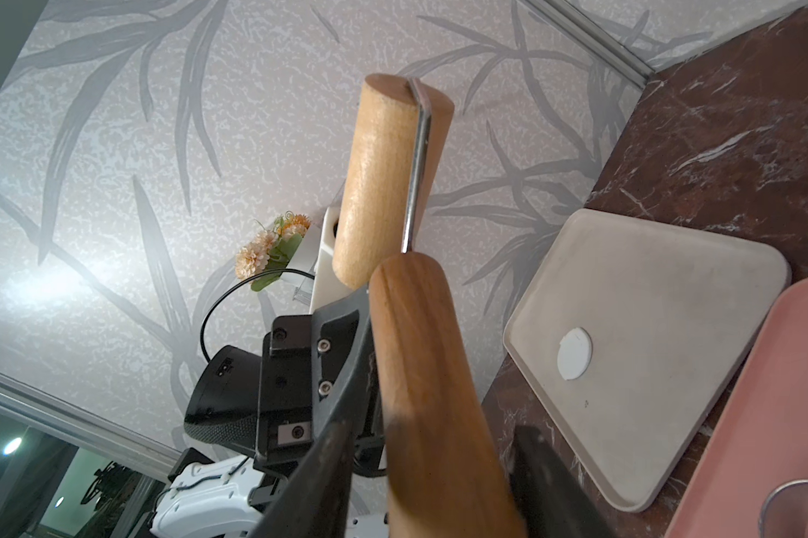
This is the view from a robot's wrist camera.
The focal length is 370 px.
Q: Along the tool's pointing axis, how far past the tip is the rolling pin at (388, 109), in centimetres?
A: About 9.0 centimetres, forward only.
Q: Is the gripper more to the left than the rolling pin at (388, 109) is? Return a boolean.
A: false
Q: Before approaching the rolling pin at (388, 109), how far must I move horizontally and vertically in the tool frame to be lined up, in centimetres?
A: Move 1.8 centimetres to the left and 6.2 centimetres up.
